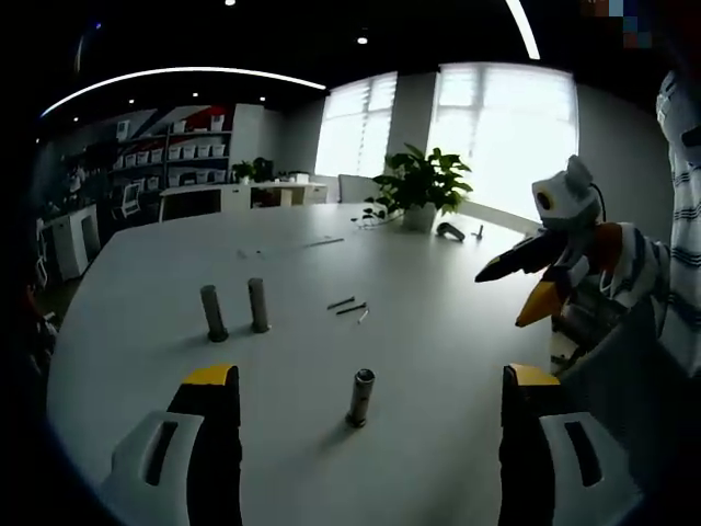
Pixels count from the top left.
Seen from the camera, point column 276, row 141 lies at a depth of 4.65 meters.
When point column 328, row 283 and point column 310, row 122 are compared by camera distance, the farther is point column 310, row 122.
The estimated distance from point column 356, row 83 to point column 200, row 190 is 2.99 meters.
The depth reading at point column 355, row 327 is 0.30 meters.
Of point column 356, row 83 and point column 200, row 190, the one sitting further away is point column 356, row 83.
